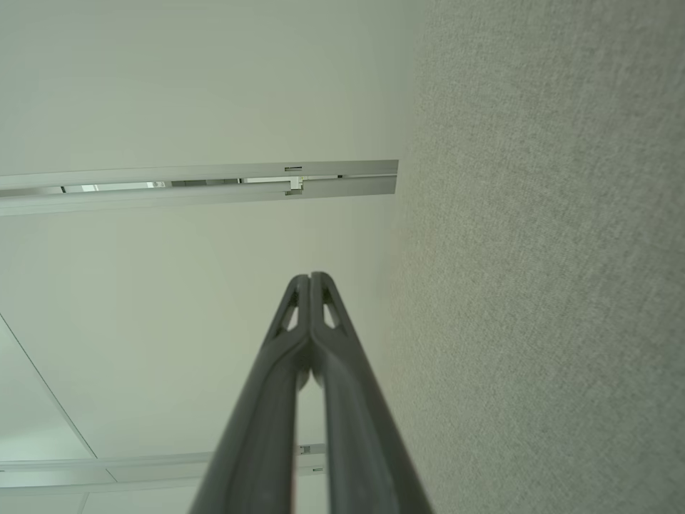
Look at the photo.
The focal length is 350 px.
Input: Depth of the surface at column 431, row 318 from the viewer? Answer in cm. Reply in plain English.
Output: The surface at column 431, row 318 appears at a camera distance of 32.3 cm.
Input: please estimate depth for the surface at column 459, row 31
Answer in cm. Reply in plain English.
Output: In camera coordinates, the surface at column 459, row 31 has a depth of 26.2 cm.
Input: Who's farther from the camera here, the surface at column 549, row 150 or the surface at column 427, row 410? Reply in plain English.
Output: Seen from the camera, of the surface at column 549, row 150 and the surface at column 427, row 410 the further one is the surface at column 427, row 410.
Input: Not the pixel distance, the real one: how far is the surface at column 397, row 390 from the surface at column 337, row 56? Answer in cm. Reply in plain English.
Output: As the crow flies, the surface at column 397, row 390 to the surface at column 337, row 56 is 54.6 cm.
